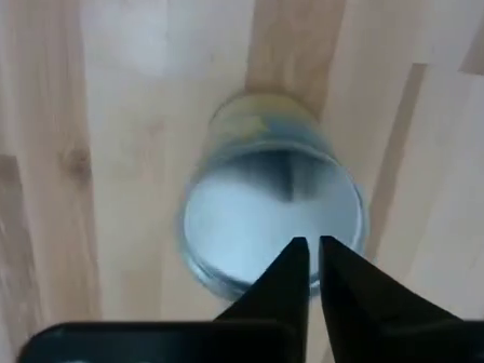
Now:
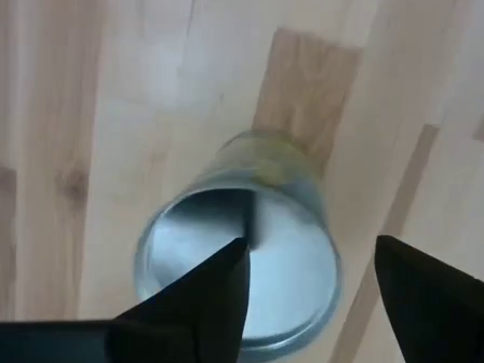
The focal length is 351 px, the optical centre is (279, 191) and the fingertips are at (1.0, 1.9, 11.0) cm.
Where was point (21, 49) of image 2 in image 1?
out of view
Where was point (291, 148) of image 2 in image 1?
[287, 101]
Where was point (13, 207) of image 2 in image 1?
[20, 194]
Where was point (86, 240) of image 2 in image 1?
[98, 217]
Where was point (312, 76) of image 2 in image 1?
[299, 26]
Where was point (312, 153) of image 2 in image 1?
[309, 103]
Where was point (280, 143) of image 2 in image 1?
[276, 97]
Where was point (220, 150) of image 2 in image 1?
[219, 111]
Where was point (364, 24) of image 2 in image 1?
out of view
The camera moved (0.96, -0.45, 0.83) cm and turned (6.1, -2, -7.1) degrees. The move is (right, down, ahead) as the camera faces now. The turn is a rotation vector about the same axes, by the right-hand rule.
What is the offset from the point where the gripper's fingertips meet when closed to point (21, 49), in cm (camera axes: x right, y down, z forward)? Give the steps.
In image 1: out of view, so can't triangulate
Depth ≈ 18.8 cm
Right of the camera ≈ -14.1 cm
Down from the camera ≈ -7.8 cm
From the fingertips = (right, down, depth) - fingertips = (-14.1, -7.8, 18.8) - (1.0, 1.9, 11.0) = (-15.1, -9.7, 7.8) cm
Between the fingers? no
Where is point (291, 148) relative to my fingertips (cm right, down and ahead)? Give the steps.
In image 1: (287, 101)
Lens distortion: small
Corrected for the turn = (287, 101) rotated by (-6.1, 2, 7.1) degrees = (308, 142)
Parallax in x = 308 - 291 = 17 px
Pixels from centre = 308 - 279 = 29 px
Depth = (focal length · move right - pixels from centre · move ahead) / parallax = (351 · 0.96 - 29 · 0.83) / 17 = (336.96 - 24.07) / 17 = 312.89 / 17 = 18.4 cm
Right of the camera = (x - centre x) · depth / focal length = (291 - 279) · 18.4 / 351 = 0.6 cm
Down from the camera = (y - centre y) · depth / focal length = (148 - 191) · 18.4 / 351 = -2.3 cm
From the fingertips = (right, down, depth) - fingertips = (0.6, -2.3, 18.4) - (1.0, 1.9, 11.0) = (-0.4, -4.2, 7.4) cm
Between the fingers? no
